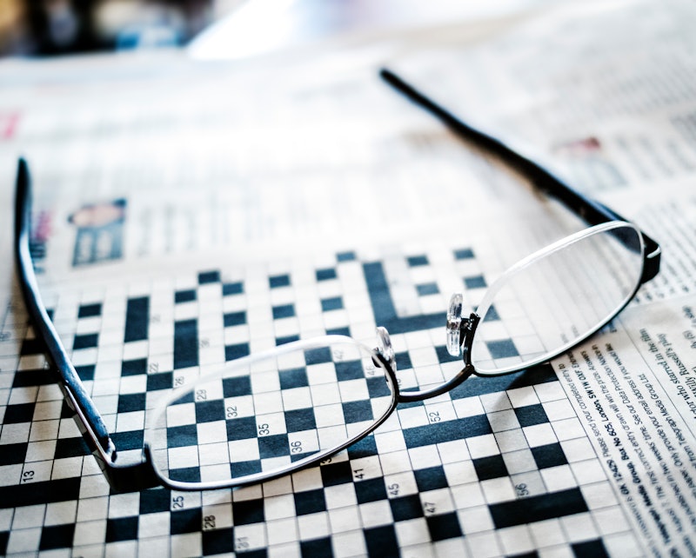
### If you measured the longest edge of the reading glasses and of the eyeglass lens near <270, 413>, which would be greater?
The reading glasses

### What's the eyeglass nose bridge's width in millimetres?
About 20 mm

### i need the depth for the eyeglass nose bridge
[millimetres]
About 208 mm

